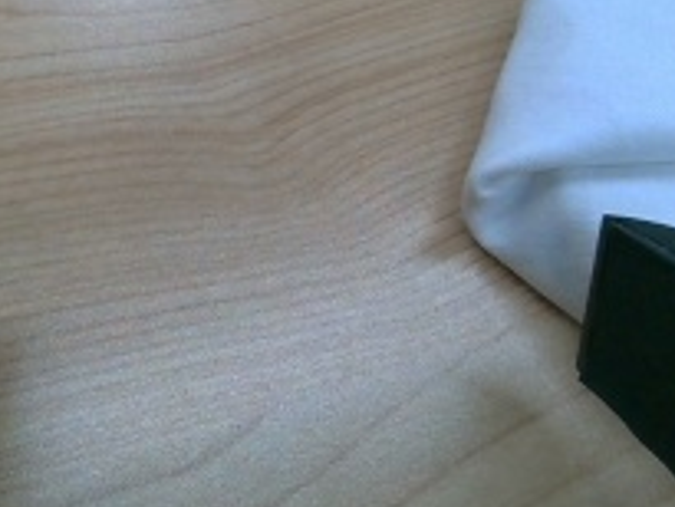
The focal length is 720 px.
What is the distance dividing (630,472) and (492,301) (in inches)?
1.18

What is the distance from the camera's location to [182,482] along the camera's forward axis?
0.098m

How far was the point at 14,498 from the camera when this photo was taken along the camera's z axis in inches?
3.62

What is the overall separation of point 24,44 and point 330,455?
9.3 cm

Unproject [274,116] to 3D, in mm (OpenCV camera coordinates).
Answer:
(-12, -25, 130)

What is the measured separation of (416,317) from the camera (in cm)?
11.6

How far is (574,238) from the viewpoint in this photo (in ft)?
0.342

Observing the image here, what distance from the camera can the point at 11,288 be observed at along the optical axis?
0.344 feet

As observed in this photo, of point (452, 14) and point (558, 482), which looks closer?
point (558, 482)

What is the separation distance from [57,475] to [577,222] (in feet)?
0.261

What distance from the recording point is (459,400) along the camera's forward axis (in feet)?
0.365

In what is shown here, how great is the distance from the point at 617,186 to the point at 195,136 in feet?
0.220

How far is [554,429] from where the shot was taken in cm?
11.2

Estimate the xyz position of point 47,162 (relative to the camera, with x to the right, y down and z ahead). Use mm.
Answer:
(-50, -15, 116)

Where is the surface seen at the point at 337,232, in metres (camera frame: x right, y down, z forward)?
(0.000, -0.004, 0.121)

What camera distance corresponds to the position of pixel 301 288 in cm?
11.5

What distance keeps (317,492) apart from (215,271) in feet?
0.118

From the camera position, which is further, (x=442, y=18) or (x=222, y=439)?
(x=442, y=18)

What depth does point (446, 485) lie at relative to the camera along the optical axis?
105mm

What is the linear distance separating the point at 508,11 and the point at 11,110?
4.02 inches

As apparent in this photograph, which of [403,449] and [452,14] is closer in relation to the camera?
[403,449]
